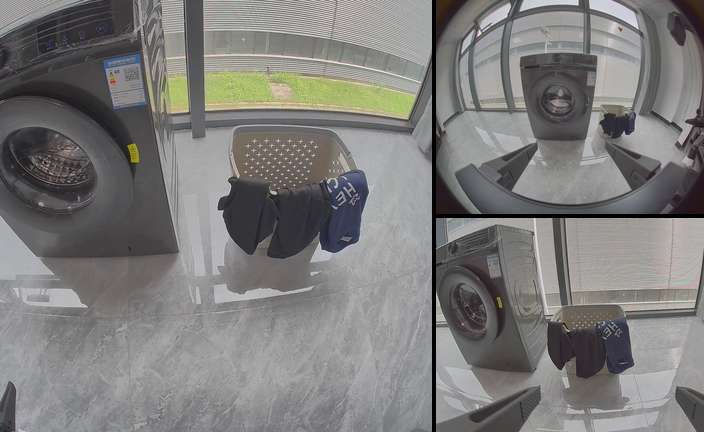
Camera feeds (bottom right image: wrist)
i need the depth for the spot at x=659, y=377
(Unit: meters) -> I'd say 0.707 m.
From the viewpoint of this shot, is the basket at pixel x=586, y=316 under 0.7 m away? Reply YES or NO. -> NO
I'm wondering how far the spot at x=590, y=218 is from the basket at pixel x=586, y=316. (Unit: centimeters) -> They're about 90.7 cm apart.
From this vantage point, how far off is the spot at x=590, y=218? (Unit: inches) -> Depth: 42.9 in.
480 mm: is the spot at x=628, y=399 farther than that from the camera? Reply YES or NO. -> YES
